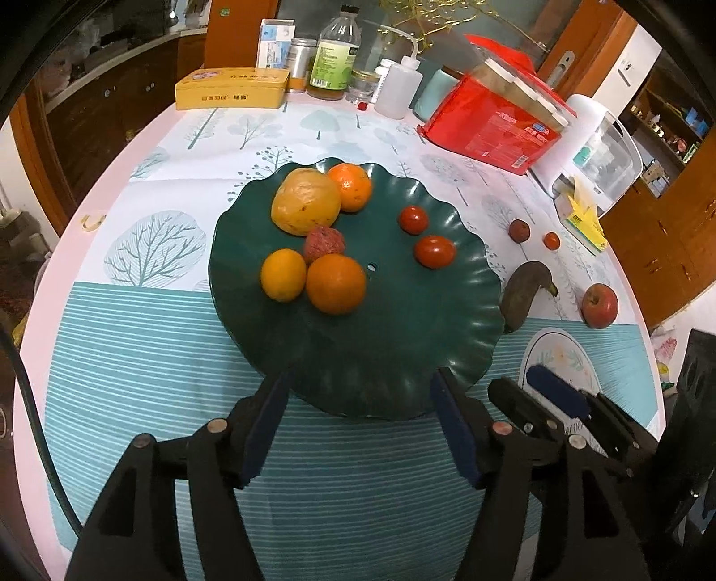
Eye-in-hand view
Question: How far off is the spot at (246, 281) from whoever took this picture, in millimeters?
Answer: 175 mm

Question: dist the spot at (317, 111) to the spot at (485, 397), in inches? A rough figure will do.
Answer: 18 in

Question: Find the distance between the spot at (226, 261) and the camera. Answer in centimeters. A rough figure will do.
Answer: 17 cm

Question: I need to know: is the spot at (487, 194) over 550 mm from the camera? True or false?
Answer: false

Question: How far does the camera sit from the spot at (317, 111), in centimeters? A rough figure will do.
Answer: 36 cm

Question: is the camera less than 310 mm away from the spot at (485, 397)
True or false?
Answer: true

